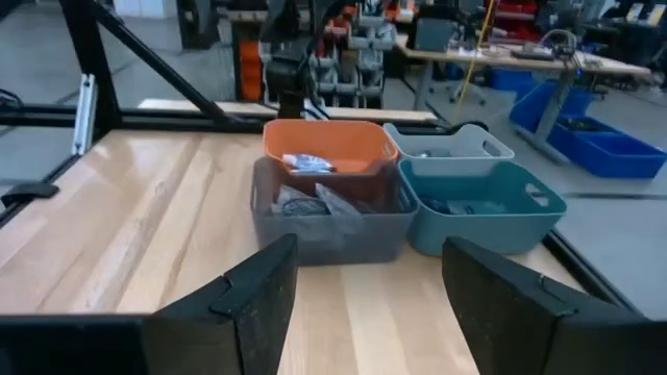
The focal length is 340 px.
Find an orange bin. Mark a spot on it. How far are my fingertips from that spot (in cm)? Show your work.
Where the fingertips would meet: at (368, 246), depth ~ 10.9 cm
Orange bin: at (352, 144), depth ~ 61.8 cm
Forward = object depth - fingertip depth = 61.8 - 10.9 = 50.9 cm
Right of the fingertips ~ 2.1 cm
Down from the fingertips ~ -10.0 cm
Distance = sqrt(forward**2 + right**2 + down**2) = sqrt(50.9**2 + 2.1**2 + (-10.0)**2) = 51.9 cm
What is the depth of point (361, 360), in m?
0.313
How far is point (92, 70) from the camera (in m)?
0.604
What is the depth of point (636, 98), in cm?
409.8
